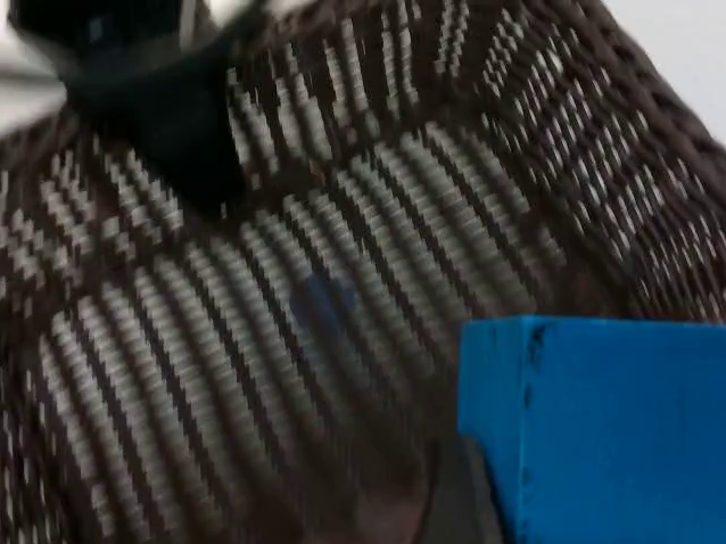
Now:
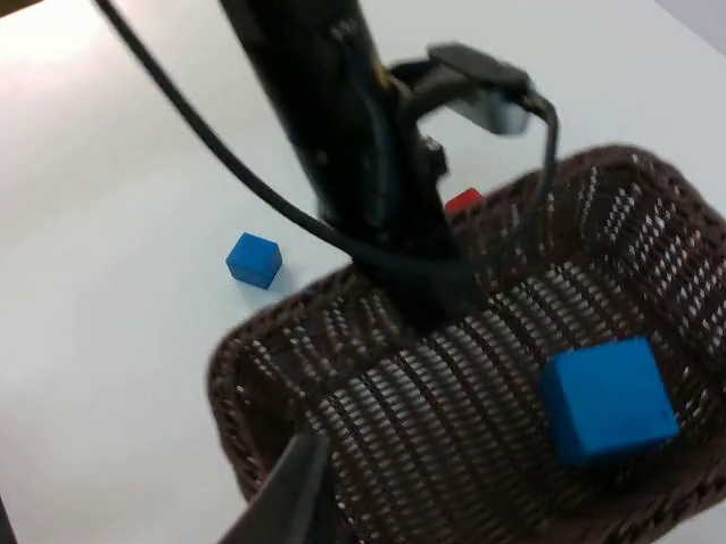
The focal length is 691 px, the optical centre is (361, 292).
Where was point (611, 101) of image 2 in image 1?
out of view
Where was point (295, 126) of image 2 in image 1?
moved
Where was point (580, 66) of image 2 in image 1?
out of view
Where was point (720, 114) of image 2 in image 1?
out of view
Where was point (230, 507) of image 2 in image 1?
out of view
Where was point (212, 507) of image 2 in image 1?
out of view
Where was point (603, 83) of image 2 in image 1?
out of view
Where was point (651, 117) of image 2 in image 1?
out of view
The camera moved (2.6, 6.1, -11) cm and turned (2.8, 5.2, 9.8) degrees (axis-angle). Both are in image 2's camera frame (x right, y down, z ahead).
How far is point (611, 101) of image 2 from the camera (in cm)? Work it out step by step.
In image 1: out of view, so can't triangulate
Depth ~ 61.9 cm
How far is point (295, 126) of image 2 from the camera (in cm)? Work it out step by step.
In image 1: it moved, so can't triangulate
Depth ~ 31.5 cm
